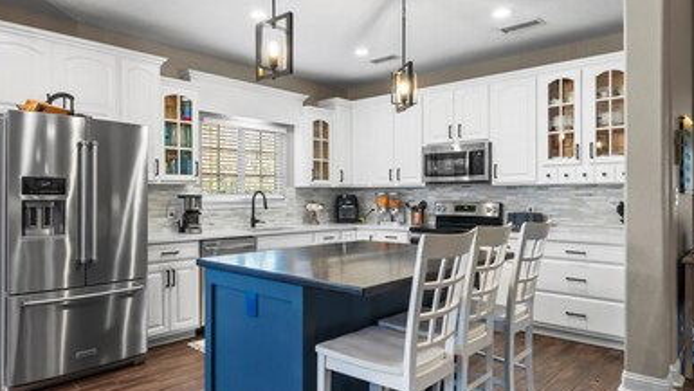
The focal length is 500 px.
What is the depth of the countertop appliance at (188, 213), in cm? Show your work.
Opposite edges: (189, 193), (189, 233)
True span ≈ 38.8 cm
Span in the image = 233 - 193 = 40 px
Depth = focal length * true span / span in the image = 500 * 38.8 / 40 = 485.0 cm
